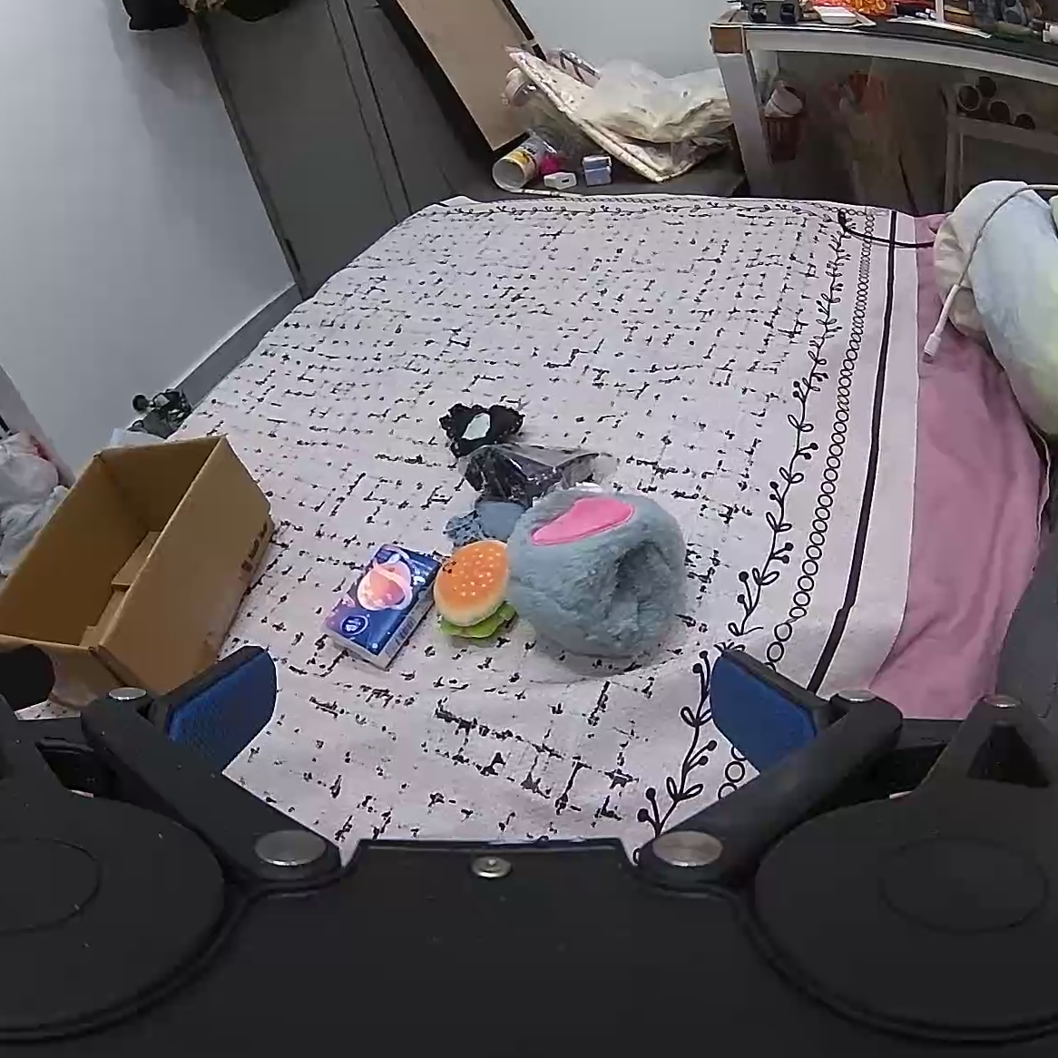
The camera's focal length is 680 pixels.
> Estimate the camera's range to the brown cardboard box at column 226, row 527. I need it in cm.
45.4 cm.
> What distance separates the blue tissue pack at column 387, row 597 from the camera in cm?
40.0 cm.
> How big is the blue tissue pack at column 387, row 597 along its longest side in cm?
7.4 cm.
